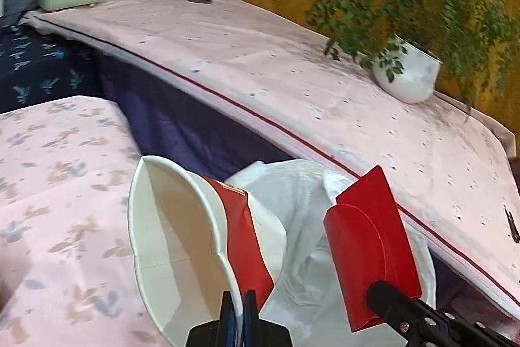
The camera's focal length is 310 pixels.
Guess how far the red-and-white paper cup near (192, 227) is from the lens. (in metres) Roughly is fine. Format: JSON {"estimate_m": 0.14}
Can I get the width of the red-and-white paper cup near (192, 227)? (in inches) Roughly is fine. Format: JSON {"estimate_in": 3}
